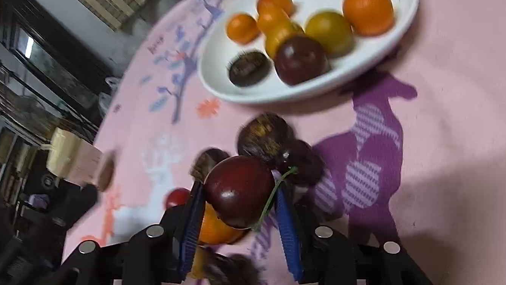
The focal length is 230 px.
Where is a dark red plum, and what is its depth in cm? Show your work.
Location: (240, 196)
Opposite edges: (221, 220), (252, 156)
Apparent size = √((252 - 221)² + (220 - 156)²) = 71 px
Actual size ≈ 3.7 cm
Depth = focal length × actual size / apparent size = 230 × 3.7 / 71 = 12.0 cm
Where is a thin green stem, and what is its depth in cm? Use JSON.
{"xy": [272, 196], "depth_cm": 11.5}
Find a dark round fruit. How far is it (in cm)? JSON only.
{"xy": [233, 281], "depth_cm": 12.4}
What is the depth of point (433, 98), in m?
0.113
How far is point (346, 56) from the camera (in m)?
0.172
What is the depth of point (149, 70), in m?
0.491
